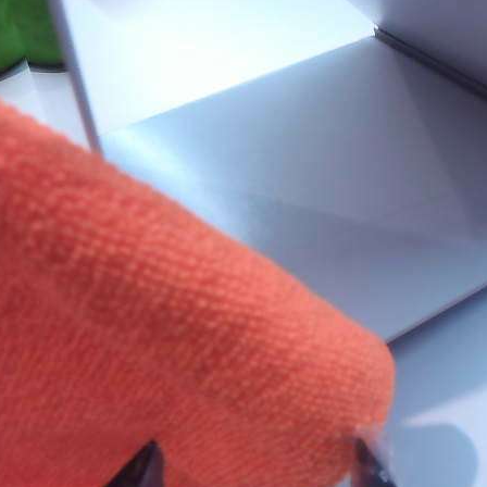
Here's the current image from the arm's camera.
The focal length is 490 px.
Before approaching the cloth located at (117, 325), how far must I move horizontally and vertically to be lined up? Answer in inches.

left by 1.0 inches / up by 0.9 inches

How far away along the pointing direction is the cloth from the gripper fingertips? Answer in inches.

around 0.3 inches

